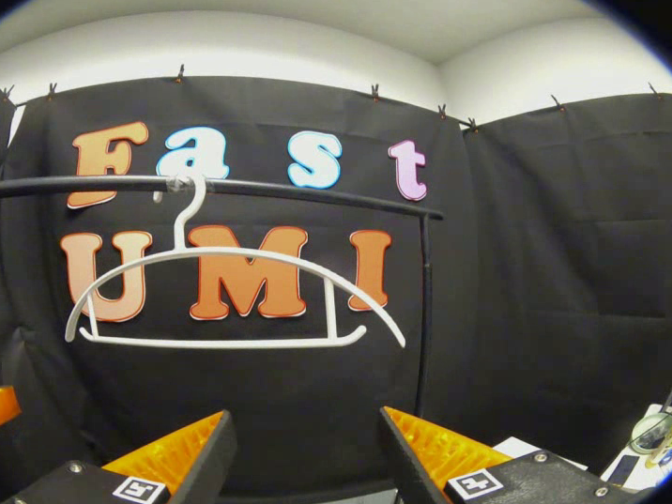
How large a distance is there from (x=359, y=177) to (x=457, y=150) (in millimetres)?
617

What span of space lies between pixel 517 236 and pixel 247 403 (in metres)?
1.333

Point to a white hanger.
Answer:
[232, 296]

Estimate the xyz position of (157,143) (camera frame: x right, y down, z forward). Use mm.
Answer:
(-579, -436, 815)

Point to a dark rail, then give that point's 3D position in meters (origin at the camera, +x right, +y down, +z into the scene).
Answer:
(146, 185), at (-0.181, -0.080, 0.245)

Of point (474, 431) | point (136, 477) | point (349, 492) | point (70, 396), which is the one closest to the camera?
point (136, 477)

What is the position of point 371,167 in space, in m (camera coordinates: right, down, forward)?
(0.139, -0.364, 1.096)

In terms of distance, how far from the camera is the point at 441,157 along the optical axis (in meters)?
1.253

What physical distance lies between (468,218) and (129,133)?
1415 mm

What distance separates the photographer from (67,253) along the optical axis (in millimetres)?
669

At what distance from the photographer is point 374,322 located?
1043 millimetres

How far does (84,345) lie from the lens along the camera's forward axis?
692 mm

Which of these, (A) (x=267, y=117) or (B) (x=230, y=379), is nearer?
(B) (x=230, y=379)

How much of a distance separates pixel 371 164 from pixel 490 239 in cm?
67.5

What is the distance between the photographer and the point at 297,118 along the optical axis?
1010mm

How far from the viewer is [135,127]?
2.567 ft

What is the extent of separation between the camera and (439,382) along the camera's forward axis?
1.147 m

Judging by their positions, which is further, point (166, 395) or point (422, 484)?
point (166, 395)

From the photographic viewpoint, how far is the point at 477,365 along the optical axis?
1.225 metres
